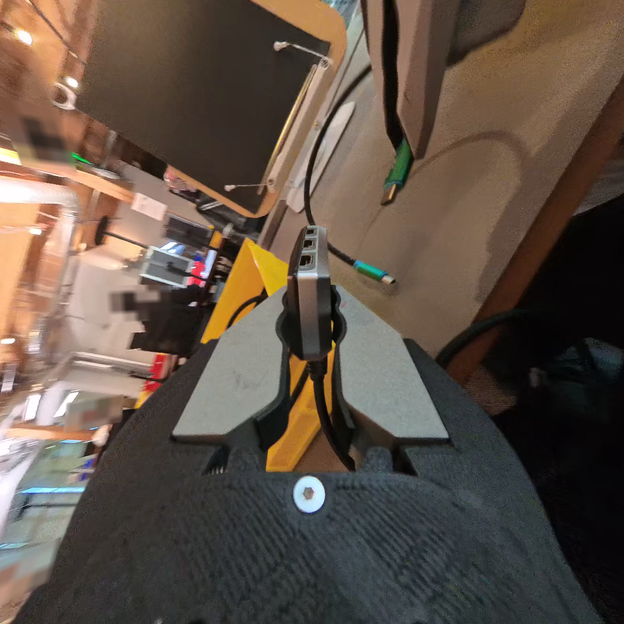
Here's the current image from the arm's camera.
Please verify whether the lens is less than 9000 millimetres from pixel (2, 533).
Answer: yes
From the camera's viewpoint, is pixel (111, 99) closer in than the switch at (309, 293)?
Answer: no
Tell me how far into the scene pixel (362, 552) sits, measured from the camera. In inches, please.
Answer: 1.7 inches from the camera.
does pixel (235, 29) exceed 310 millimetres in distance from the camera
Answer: yes
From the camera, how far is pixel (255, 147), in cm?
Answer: Estimated at 46.4 centimetres.
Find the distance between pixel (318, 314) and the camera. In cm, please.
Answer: Maybe 10.4 centimetres.
